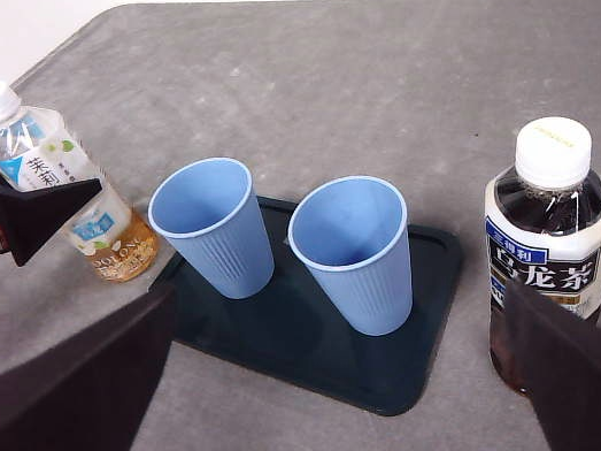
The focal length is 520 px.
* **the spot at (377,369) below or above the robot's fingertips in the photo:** below
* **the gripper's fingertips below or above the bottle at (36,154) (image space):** below
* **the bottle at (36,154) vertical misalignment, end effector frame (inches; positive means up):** -2.2
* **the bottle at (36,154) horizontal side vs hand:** left
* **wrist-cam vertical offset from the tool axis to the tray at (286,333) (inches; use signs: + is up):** -7.8
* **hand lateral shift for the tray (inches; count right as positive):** -1.7
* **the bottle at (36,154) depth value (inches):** 15.2
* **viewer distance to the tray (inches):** 16.4
